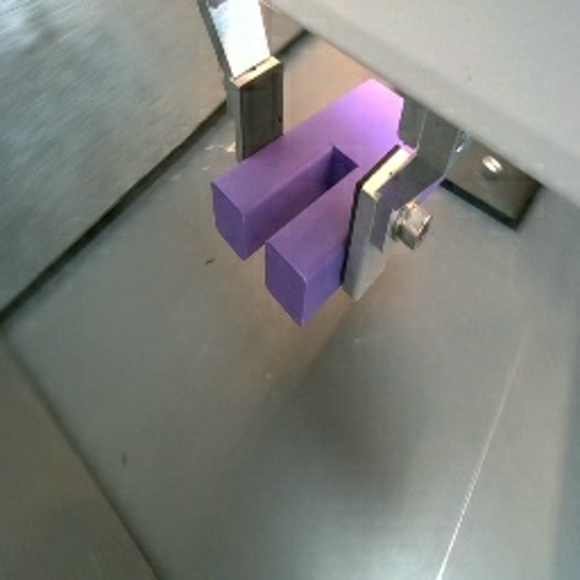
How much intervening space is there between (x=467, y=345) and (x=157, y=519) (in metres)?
0.179

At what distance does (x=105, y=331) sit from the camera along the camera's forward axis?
21.3 cm

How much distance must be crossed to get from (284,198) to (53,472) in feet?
0.459

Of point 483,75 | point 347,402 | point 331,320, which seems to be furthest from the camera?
point 331,320

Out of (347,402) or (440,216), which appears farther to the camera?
(440,216)

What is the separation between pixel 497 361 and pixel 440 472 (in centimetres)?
6.2

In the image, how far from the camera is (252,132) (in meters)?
0.150

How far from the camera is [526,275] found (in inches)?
8.71

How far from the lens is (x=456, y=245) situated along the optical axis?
232 millimetres

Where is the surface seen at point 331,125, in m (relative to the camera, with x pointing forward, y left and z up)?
(0.166, -0.023, 0.059)

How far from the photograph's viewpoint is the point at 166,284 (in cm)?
22.6

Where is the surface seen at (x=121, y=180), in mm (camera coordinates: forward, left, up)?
(247, 113, 59)

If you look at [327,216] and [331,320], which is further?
[331,320]

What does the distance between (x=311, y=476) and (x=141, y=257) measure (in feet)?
0.496

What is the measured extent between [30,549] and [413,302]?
20.5cm

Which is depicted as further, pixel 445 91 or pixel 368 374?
pixel 368 374

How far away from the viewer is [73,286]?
8.95 inches

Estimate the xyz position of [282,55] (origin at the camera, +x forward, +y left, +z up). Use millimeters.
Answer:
(330, 1, 166)

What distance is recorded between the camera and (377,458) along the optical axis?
0.582 ft

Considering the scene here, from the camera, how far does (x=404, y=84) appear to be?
0.072 m

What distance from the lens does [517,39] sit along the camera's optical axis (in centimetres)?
5.4

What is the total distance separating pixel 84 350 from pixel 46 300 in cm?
4.3

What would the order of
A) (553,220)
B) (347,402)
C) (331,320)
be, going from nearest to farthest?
(347,402) → (331,320) → (553,220)
